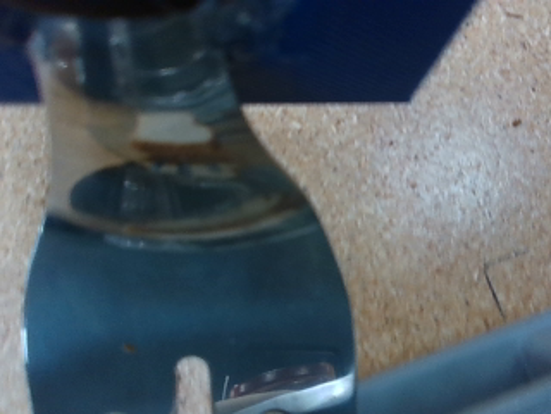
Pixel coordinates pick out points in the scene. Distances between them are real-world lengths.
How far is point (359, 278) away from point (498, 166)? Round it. 2 inches
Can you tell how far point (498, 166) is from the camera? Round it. 7 inches
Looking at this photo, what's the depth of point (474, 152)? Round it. 7 inches
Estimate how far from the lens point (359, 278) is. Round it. 6 inches
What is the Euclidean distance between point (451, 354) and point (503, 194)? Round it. 2 inches
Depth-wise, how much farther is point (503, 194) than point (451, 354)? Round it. 1 inch
